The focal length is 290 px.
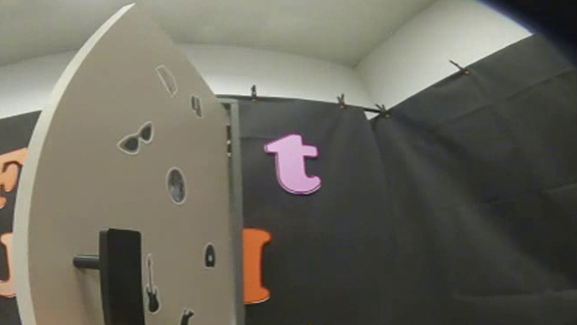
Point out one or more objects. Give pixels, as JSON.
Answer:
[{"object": "cabinet door", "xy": [126, 199]}]

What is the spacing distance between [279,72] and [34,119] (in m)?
1.53

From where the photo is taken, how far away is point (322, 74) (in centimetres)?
208.7

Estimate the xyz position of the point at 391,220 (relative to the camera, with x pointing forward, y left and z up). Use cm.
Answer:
(113.5, -43.5, -24.9)

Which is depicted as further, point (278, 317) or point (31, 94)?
point (31, 94)

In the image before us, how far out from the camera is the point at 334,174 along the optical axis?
1141 millimetres

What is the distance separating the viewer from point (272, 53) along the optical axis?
2.04m

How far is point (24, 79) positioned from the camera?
121.2 centimetres

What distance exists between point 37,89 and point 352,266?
1968 millimetres

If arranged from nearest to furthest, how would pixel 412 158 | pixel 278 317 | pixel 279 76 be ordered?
pixel 278 317, pixel 412 158, pixel 279 76

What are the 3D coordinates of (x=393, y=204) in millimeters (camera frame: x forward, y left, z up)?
(1167, -447, -174)

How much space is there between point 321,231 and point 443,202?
50.4 centimetres

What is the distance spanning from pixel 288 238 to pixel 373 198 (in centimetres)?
41.5

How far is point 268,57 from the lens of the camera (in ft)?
6.60

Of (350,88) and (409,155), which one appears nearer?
(409,155)

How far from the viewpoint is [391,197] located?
1.19 meters

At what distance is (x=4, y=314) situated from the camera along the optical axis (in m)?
0.51

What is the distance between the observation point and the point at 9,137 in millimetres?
814
